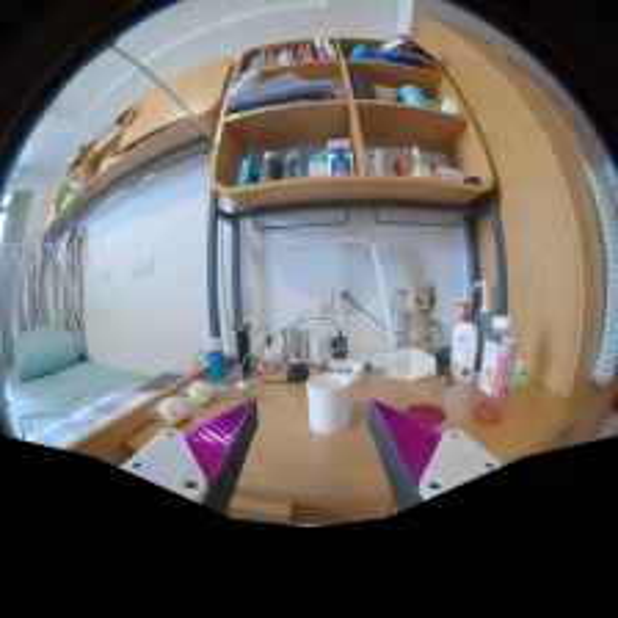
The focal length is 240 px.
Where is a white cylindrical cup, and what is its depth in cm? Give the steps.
Pixel: (329, 404)
Edges: (307, 404), (349, 404)
Apparent size = 349 - 307 = 42 px
Real size ≈ 6.6 cm
Distance = focal length · real size / apparent size = 240 · 6.6 / 42 = 37.7 cm
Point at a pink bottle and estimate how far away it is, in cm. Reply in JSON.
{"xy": [497, 357], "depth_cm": 28.3}
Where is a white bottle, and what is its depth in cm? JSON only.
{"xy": [464, 351], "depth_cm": 53.0}
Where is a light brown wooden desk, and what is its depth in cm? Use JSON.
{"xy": [291, 464], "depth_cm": 28.7}
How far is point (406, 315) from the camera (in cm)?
74.9
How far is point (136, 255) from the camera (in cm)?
90.6
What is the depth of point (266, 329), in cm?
83.1
